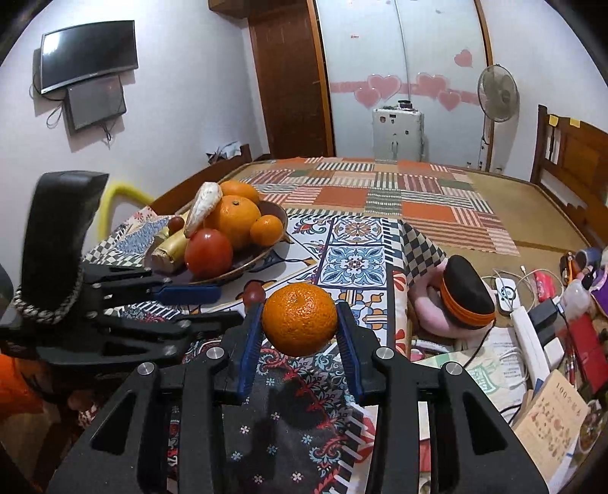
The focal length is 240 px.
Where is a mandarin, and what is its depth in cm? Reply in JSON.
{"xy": [300, 319], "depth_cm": 10.0}
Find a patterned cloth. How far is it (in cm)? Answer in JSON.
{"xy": [353, 262], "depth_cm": 23.8}
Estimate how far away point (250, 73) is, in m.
2.220
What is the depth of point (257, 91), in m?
2.366
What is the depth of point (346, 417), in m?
0.117
